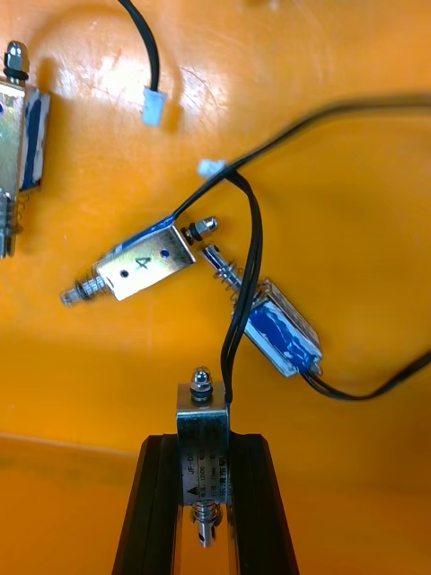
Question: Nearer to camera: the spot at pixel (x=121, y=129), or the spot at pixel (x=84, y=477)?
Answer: the spot at pixel (x=121, y=129)

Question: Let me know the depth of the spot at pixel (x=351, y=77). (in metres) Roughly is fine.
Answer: 0.10 m

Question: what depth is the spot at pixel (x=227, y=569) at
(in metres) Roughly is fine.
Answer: 0.12 m

